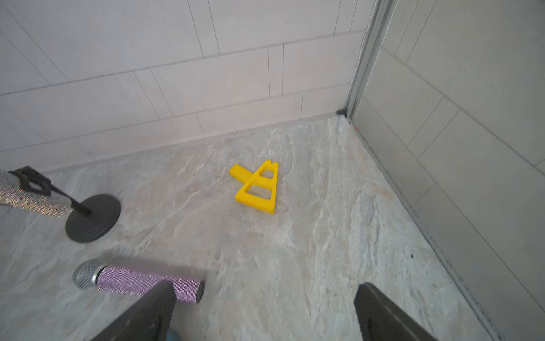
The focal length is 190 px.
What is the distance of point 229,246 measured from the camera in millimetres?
416

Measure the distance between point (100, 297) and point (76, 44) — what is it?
1.560 ft

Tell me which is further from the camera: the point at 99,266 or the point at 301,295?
the point at 99,266

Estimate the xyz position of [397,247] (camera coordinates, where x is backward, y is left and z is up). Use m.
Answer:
(-0.376, -0.259, -0.125)

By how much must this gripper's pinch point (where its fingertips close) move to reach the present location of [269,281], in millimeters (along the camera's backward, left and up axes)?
(-275, -6, -133)

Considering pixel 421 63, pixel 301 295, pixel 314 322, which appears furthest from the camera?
pixel 421 63

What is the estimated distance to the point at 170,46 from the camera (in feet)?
1.37

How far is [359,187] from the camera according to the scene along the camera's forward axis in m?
0.45

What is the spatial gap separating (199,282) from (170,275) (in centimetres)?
8.2

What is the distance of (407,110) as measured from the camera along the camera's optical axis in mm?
430

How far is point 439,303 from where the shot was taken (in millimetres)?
325

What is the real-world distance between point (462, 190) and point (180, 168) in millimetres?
648

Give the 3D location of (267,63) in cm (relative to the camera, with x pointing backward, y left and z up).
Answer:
(-48.3, -0.5, 27.4)

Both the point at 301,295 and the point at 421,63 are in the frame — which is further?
the point at 421,63

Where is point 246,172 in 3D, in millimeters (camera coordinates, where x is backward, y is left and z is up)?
(-514, 53, 19)

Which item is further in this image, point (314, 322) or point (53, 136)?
point (53, 136)

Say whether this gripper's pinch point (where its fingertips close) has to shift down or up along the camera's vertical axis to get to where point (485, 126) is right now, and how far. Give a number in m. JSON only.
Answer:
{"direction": "up", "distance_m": 0.128}

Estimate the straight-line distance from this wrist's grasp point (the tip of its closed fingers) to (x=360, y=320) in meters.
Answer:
0.05

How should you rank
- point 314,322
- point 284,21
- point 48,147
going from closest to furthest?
point 314,322, point 284,21, point 48,147

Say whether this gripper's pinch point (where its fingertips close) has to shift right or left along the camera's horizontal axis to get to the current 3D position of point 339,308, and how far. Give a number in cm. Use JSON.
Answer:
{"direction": "right", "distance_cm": 12.9}

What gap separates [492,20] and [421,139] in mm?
191

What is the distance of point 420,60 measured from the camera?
0.38 meters

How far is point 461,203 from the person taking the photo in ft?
1.16

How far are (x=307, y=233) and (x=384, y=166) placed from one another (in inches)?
11.69

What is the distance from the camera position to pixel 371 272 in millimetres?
359

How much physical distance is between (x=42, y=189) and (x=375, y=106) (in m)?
0.74

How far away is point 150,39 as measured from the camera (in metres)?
0.40
